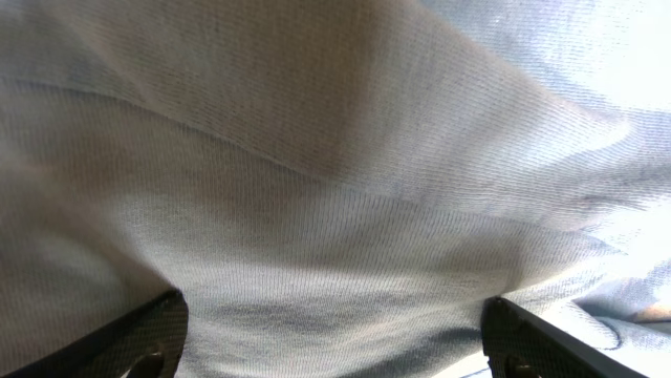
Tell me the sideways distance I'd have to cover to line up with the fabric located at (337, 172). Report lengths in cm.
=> Right: 0.1 centimetres.
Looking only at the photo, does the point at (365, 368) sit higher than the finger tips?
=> No.
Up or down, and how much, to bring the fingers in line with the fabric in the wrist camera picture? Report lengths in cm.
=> Up: 4.2 centimetres.
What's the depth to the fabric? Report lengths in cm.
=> 7.6 centimetres.
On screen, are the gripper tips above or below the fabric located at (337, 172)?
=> Below.
